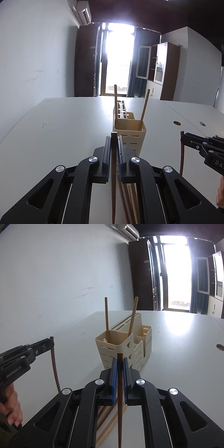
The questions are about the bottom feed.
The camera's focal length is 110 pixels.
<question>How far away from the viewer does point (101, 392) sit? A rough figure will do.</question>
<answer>0.08m.</answer>
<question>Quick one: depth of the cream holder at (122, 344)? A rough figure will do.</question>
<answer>0.21m.</answer>
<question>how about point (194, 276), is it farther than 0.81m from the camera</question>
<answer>Yes.</answer>
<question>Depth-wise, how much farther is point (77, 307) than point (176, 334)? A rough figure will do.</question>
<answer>0.49m.</answer>
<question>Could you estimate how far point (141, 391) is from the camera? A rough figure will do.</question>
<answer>0.07m.</answer>
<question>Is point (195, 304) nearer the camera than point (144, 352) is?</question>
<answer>No.</answer>
